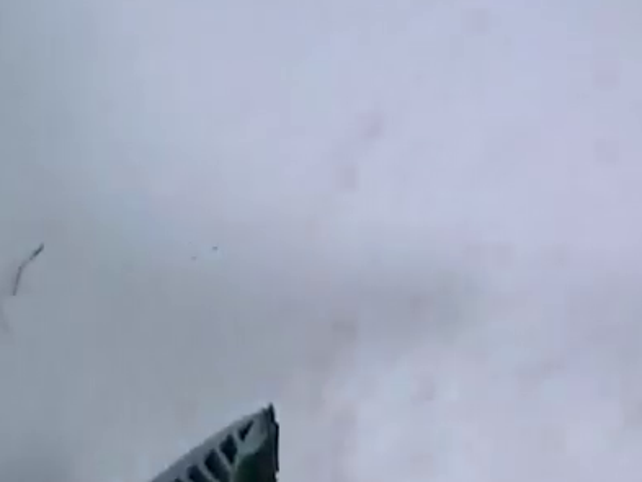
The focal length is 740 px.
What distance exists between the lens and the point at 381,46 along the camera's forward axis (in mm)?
200

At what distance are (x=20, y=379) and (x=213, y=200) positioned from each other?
0.061m

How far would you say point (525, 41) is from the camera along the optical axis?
0.203 metres

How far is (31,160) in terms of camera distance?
18.4 cm

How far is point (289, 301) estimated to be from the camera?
0.581ft

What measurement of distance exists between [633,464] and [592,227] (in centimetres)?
5.9

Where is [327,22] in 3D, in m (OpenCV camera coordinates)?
(0.002, -0.058, 0.201)

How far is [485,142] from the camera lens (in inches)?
7.60

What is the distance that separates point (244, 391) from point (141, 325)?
29 millimetres

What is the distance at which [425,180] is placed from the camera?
0.189 m

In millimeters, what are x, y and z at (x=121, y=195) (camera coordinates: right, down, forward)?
(-48, -11, 182)

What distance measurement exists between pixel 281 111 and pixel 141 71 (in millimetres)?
37

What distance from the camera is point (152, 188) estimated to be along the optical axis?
0.600ft

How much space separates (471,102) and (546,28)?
0.103 ft

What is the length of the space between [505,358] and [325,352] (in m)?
0.043

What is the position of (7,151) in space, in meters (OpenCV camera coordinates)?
(-0.076, -0.022, 0.184)

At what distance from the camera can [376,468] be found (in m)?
0.165

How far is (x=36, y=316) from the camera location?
172 mm
